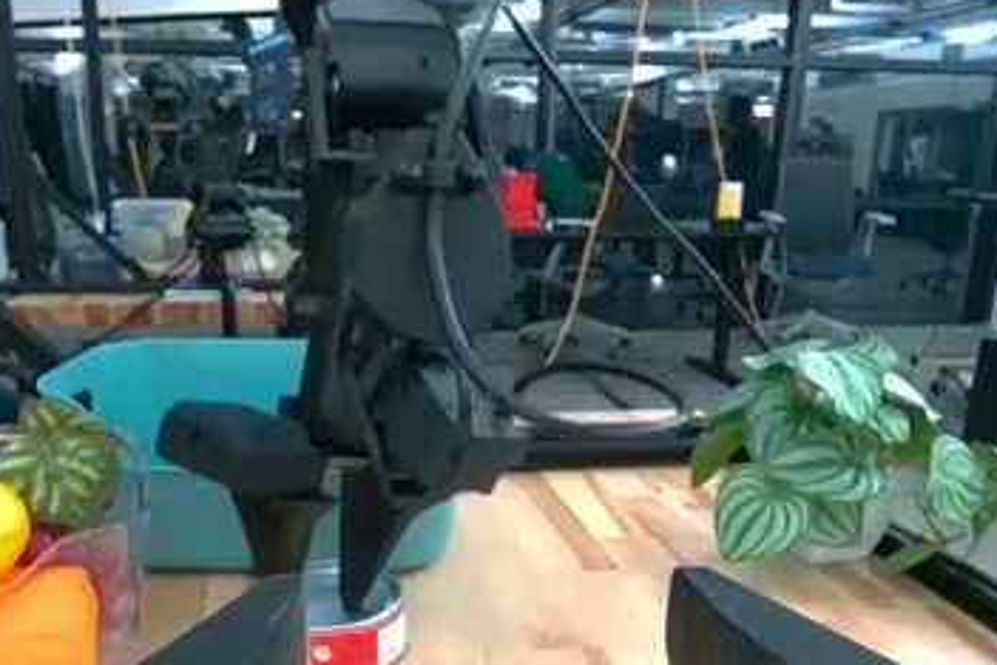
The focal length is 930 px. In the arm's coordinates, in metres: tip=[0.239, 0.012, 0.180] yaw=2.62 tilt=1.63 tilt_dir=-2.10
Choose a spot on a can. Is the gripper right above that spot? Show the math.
Can: at (347, 640)
Where the gripper would land: below the picture
Error right in the picture ≈ -0.051 m
Error up in the picture ≈ 0.319 m
Picture right, in the arm's axes = (cos(yaw), sin(yaw)) = (cos(2.62), sin(2.62)) = (-0.867, 0.498)
Picture up, in the arm's axes = (-sin(yaw), cos(yaw)) = (-0.498, -0.867)
Move = error right × picture right + error up × picture up = -0.051 × (-0.867, 0.498) + 0.319 × (-0.498, -0.867) = (-0.115, -0.302) m
Target = tip + move = (0.239, 0.012) + (-0.115, -0.302) = (0.124, -0.290) m
Distance to move = √((-0.115)² + (-0.302)²) = 0.323 m
Lined up (within 0.02 m)? 0.323 ≥ 0.02, so no
